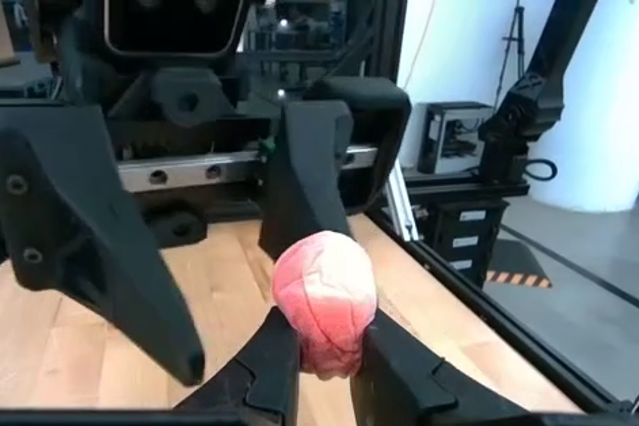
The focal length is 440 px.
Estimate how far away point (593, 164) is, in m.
2.987
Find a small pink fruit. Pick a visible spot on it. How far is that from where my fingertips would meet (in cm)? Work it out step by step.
Where the fingertips would meet: pixel (325, 325), depth ~ 11.0 cm
Small pink fruit: pixel (324, 299), depth ~ 9.1 cm
Forward = object depth - fingertip depth = 9.1 - 11.0 = -1.9 cm
Right of the fingertips ~ -0.2 cm
Down from the fingertips ~ -0.9 cm
Distance = sqrt(forward**2 + right**2 + down**2) = sqrt((-1.9)**2 + (-0.2)**2 + (-0.9)**2) = 2.1 cm
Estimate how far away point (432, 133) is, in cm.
338.6
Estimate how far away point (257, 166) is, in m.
0.168
